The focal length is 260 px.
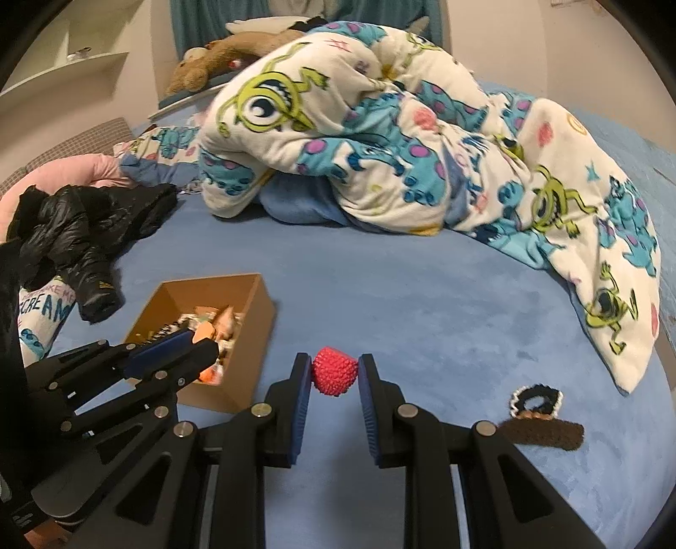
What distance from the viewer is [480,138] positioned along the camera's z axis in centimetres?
47.4

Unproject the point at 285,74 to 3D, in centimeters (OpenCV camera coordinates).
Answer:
(-8.9, -40.5, 35.2)

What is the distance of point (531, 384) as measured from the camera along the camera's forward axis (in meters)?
0.247

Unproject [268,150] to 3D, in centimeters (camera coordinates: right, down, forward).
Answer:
(-12.4, -27.1, 43.3)

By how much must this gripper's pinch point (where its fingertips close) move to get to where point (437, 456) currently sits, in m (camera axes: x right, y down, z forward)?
(0.028, 0.009, -0.073)

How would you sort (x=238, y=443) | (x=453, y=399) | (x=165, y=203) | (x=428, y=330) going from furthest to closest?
1. (x=165, y=203)
2. (x=428, y=330)
3. (x=453, y=399)
4. (x=238, y=443)

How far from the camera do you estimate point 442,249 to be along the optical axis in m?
0.483

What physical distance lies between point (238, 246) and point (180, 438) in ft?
1.873

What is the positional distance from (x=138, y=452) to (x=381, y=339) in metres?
0.314

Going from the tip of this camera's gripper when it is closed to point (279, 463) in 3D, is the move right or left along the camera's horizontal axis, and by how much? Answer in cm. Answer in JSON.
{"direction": "left", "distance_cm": 1.8}

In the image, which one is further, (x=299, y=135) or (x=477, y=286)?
(x=299, y=135)

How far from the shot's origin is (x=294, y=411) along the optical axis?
0.266 feet

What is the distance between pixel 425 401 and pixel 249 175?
57.8 centimetres

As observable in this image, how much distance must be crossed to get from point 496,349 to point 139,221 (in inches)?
40.85

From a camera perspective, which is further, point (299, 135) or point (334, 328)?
point (299, 135)

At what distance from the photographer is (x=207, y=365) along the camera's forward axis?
0.143 metres

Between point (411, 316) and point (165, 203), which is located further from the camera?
point (165, 203)

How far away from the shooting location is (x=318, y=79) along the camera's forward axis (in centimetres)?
35.5

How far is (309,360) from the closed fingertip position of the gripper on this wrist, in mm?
18

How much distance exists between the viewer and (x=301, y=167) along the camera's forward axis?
0.456 meters

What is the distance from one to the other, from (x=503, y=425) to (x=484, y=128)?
63.5 cm

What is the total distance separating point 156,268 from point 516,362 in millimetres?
781

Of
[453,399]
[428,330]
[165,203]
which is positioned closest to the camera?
[453,399]

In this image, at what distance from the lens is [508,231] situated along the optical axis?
469 millimetres

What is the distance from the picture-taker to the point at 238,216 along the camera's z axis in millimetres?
717

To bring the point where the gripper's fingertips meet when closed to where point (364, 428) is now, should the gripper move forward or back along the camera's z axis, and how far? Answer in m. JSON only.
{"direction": "forward", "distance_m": 0.125}

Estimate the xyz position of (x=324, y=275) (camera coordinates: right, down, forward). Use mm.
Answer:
(-15, -29, 462)
